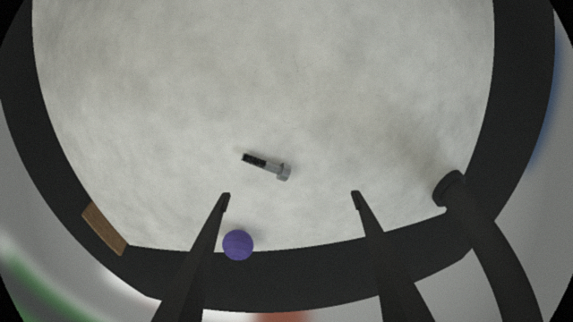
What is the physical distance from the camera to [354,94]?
206 millimetres

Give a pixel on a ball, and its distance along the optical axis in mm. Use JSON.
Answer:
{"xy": [237, 244], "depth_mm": 285}

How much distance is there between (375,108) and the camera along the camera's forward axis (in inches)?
8.51

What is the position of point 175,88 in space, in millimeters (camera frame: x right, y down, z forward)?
(-130, -86, 188)

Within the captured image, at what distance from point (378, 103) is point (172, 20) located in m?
0.26

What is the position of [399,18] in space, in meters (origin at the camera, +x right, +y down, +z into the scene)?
(0.132, -0.167, 0.152)

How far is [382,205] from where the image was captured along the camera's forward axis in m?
0.32

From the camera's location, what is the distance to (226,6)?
14.5cm

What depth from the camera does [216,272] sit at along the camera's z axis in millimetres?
1998

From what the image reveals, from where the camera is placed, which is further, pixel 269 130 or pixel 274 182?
pixel 274 182

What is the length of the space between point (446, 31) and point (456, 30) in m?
0.02

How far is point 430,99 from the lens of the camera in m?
0.21

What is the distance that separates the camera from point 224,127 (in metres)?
0.22

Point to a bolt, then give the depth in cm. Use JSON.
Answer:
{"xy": [280, 171], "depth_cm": 24.1}

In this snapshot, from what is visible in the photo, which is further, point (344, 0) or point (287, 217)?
point (287, 217)

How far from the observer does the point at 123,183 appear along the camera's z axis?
0.26 m

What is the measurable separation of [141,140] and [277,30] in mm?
232

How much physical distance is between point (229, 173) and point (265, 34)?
18.3 centimetres

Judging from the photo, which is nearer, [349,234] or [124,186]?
[124,186]
